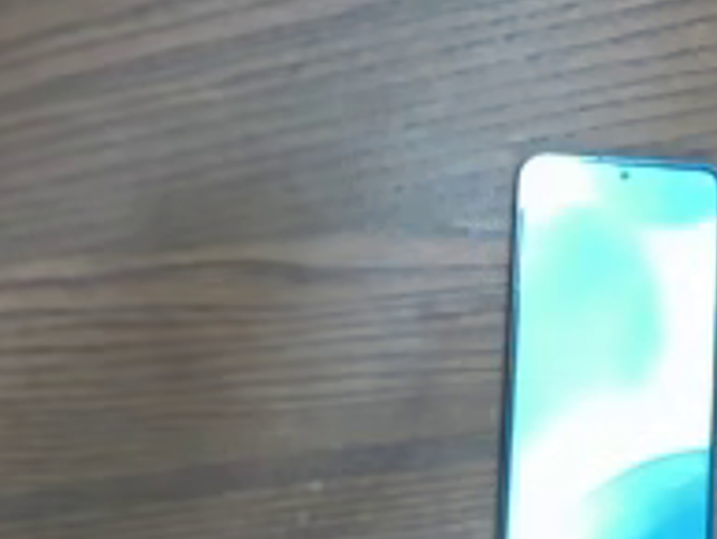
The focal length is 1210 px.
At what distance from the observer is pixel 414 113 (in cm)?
42.8

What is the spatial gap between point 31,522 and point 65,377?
4.8 cm

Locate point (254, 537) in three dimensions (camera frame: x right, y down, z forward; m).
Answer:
(-0.033, 0.089, 0.430)

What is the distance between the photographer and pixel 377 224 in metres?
0.429

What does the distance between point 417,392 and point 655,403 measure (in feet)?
0.276

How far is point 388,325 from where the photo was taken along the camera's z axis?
0.429 m

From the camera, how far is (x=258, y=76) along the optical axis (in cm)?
42.7

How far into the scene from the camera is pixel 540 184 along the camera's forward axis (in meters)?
0.424

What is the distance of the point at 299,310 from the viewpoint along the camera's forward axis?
0.429m

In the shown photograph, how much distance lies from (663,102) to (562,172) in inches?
1.89

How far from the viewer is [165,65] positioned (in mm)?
426

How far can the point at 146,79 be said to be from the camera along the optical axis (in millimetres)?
426

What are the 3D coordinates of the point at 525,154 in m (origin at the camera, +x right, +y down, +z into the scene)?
(0.060, -0.041, 0.429)

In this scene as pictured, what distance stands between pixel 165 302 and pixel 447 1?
142 mm

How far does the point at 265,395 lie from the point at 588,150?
14.1 cm

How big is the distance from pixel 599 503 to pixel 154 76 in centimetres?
21.3

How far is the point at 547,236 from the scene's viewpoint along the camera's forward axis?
424 millimetres

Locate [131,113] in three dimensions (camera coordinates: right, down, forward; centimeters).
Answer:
(-7.5, -5.4, 42.7)
